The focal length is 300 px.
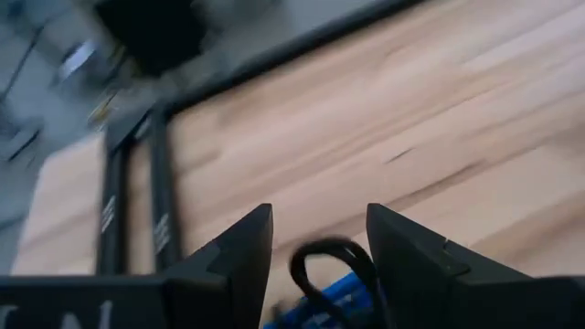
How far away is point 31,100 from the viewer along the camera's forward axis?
2529 millimetres

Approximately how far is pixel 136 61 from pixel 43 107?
3.468ft

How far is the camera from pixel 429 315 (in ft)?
0.221

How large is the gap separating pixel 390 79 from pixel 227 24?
246.6 cm

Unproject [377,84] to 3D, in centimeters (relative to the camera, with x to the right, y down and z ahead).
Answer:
(9.1, -9.1, 32.4)

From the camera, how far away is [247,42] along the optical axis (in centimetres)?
217.5

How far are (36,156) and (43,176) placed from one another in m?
2.187

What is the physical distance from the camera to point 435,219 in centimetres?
22.1

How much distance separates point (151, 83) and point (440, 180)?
224.9cm

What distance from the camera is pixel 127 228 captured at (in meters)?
0.288

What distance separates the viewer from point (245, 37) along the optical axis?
2.226 metres

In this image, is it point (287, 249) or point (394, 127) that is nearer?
point (287, 249)

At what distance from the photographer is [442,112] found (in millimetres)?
278

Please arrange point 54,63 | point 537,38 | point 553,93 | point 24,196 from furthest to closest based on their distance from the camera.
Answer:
point 54,63, point 24,196, point 537,38, point 553,93

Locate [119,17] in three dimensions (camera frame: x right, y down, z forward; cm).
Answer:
(-110.8, -94.3, 184.6)

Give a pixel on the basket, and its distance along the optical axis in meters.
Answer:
[335,298], 0.157 meters

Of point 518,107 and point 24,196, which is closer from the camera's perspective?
point 518,107

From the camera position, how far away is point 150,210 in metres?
0.280
